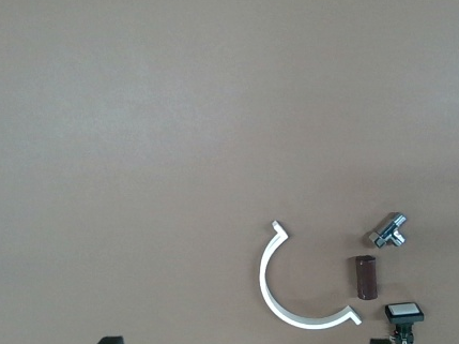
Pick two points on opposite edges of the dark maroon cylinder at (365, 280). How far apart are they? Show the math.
Actual span: about 6.5 cm
Edge pixels: (364, 255), (367, 299)
Span in pixels = sqrt((367 - 364)^2 + (299 - 255)^2) = 44 px
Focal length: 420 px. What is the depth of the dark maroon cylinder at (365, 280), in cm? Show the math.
Distance from the camera = focal length * actual span / span in pixels = 420 * 6.5 / 44 = 62.0 cm
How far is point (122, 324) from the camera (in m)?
0.646
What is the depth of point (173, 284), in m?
0.635
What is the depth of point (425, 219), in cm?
62.0
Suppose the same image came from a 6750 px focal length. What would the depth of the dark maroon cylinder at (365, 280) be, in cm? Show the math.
Distance from the camera = focal length * actual span / span in pixels = 6750 * 6.5 / 44 = 997.2 cm
